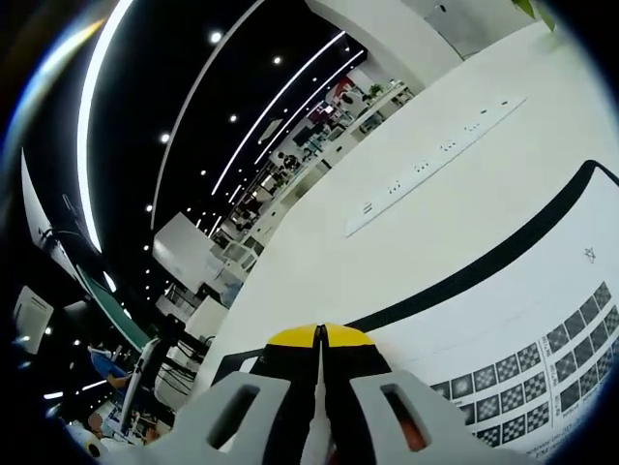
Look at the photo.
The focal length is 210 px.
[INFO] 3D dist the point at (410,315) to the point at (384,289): 4.1 centimetres
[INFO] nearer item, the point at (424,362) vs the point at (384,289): The point at (424,362)
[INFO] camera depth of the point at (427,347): 7.1 centimetres
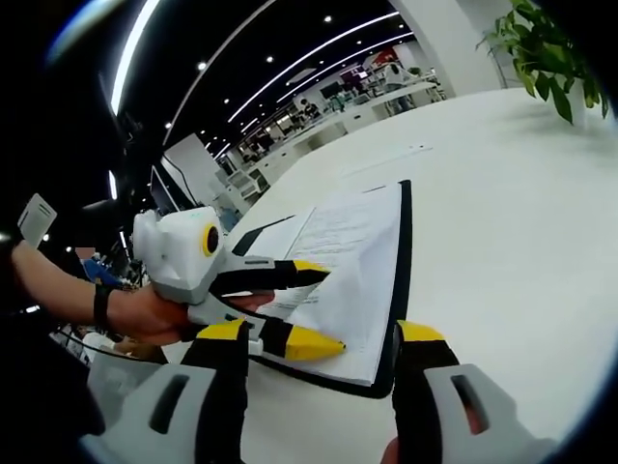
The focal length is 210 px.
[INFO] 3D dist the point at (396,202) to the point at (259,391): 30.9 centimetres
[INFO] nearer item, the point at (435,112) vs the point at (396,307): The point at (396,307)
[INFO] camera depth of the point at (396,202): 28.6 centimetres
